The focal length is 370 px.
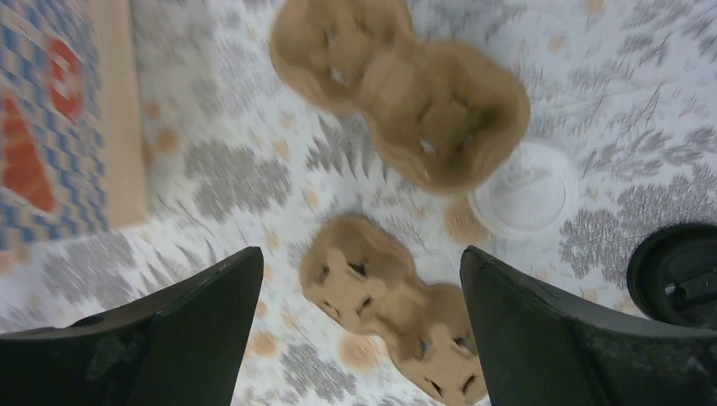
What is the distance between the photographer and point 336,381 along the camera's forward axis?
0.379m

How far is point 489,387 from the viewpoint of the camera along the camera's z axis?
118 mm

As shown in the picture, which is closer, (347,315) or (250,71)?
(347,315)

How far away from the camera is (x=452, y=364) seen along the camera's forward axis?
301 mm

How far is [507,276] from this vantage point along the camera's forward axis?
0.110 meters

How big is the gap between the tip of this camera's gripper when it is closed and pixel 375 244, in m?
0.195

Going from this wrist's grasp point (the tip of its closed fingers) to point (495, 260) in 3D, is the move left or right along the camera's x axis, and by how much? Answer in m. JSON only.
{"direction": "right", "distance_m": 0.048}

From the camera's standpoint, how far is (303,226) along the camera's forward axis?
1.225 ft

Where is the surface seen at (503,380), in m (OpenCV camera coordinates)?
(0.041, 0.050, 0.105)

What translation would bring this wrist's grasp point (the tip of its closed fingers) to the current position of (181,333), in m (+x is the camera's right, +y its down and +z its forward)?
(-0.042, 0.011, -0.064)

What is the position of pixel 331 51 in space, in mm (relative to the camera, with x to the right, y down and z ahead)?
(-27, -139, 326)

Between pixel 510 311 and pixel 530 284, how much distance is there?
0.010m

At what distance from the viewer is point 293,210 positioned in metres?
0.374

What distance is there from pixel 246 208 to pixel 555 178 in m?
0.298

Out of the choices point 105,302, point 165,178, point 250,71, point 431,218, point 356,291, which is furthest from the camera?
point 105,302

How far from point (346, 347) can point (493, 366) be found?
0.924 ft

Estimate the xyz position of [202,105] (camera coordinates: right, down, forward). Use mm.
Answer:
(-171, -109, 391)

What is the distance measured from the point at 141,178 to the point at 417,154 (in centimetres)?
31.5

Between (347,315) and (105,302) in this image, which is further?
(105,302)

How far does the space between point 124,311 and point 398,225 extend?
277mm

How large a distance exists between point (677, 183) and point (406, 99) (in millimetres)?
225

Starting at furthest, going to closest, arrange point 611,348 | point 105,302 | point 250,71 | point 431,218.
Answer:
point 105,302
point 250,71
point 431,218
point 611,348

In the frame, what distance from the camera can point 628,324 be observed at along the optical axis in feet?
0.249

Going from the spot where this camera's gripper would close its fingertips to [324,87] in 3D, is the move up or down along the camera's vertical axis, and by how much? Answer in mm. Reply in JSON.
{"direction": "up", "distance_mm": 115}

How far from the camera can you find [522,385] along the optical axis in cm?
9.3

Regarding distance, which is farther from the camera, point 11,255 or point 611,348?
point 11,255

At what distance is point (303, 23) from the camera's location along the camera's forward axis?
305 millimetres
